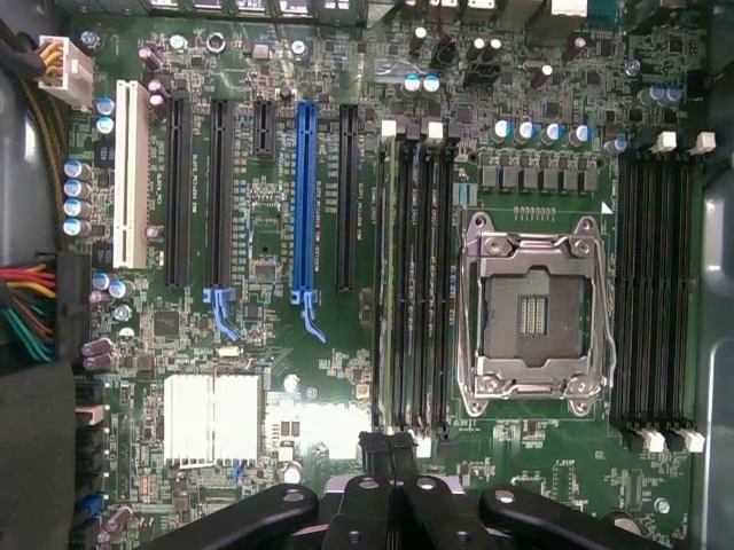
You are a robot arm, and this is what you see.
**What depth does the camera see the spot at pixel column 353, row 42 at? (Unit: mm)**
224 millimeters

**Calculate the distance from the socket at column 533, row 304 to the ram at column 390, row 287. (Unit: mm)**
74 millimeters

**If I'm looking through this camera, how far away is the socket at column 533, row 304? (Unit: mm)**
228 millimeters

